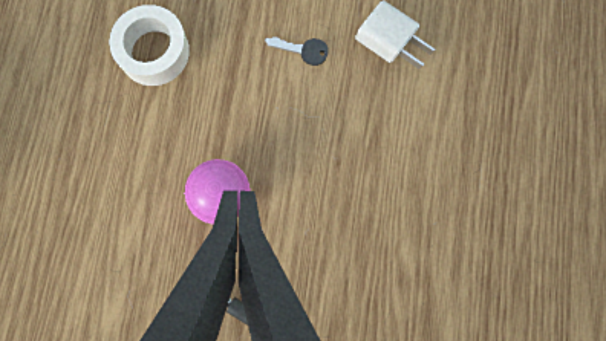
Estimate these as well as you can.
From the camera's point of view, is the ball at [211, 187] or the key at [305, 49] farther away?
the key
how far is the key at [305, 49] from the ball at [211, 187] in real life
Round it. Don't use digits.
twelve centimetres
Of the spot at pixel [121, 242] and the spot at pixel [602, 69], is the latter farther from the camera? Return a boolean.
true
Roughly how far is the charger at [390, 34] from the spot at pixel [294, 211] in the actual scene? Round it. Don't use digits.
thirteen centimetres
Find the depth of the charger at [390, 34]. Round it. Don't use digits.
twenty-eight centimetres
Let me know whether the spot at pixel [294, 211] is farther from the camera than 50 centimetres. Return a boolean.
false
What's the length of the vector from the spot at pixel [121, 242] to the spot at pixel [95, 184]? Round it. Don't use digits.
four centimetres
